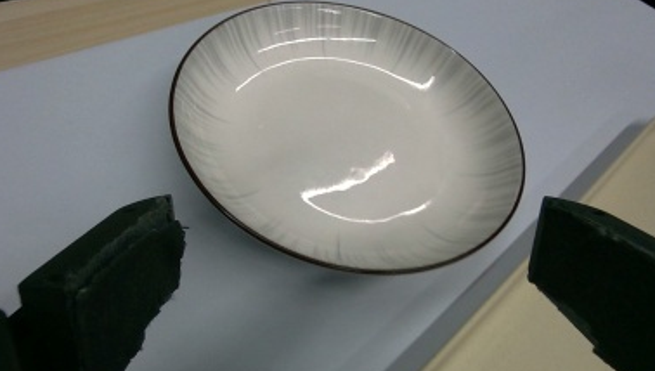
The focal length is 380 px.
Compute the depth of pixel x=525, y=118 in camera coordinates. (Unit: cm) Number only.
28
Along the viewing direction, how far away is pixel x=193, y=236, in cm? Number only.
17
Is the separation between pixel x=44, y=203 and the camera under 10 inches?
yes
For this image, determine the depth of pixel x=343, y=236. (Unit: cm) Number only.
19
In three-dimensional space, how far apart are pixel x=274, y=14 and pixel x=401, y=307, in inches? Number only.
7
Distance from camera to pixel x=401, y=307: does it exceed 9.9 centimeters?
yes
